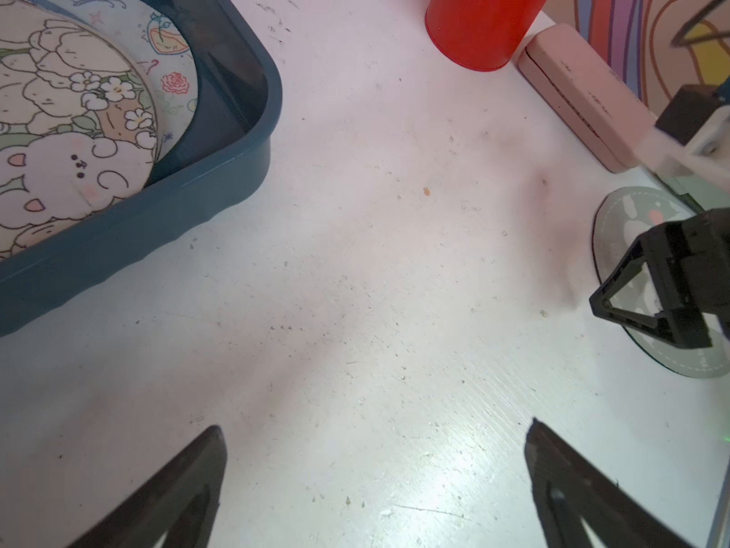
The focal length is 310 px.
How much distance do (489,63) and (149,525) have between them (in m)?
0.397

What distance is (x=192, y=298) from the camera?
20.1cm

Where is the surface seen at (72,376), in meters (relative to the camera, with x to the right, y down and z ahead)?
(-0.164, 0.054, 0.177)

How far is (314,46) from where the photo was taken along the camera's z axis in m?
0.284

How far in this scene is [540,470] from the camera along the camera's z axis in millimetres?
87

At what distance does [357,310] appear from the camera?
219mm

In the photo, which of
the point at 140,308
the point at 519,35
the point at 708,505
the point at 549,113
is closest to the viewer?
the point at 140,308

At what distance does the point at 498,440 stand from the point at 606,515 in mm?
166

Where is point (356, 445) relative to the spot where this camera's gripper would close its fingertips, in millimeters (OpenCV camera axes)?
(-8, 51, 98)

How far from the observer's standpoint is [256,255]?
21.7 centimetres

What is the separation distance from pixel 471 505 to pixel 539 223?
8.54 inches

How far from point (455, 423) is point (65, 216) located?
0.260m

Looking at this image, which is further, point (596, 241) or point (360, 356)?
point (596, 241)

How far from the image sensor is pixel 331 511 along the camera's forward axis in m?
0.182

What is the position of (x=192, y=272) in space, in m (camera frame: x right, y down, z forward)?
(-0.114, -0.001, 0.206)

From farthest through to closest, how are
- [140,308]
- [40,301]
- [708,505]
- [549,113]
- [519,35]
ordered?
[549,113]
[519,35]
[708,505]
[140,308]
[40,301]

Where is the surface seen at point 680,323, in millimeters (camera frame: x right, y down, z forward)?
(191, 28, 181)

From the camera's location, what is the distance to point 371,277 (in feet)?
0.750

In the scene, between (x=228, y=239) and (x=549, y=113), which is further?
(x=549, y=113)

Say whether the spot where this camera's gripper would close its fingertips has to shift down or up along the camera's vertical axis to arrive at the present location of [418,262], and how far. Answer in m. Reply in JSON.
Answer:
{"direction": "up", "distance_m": 0.058}

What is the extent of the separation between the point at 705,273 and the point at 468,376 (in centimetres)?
14.6

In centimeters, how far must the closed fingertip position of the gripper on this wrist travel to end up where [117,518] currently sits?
6.2

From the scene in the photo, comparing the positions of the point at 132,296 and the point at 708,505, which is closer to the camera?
the point at 132,296

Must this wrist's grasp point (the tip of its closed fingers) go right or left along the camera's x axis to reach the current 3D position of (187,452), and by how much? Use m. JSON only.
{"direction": "left", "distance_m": 0.049}

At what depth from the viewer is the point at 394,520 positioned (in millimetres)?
186

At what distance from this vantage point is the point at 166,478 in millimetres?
74
